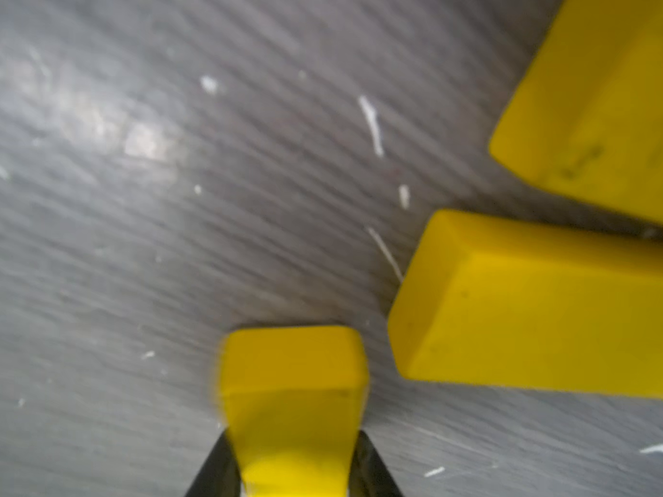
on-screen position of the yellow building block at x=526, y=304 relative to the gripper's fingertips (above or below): above
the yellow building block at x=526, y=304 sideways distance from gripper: 34 millimetres to the right
